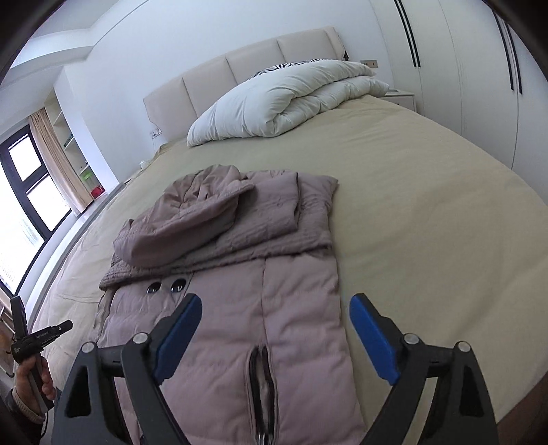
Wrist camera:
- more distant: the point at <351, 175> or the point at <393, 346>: the point at <351, 175>
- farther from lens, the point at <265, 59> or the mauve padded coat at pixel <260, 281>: the point at <265, 59>
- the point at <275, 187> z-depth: 0.305 m
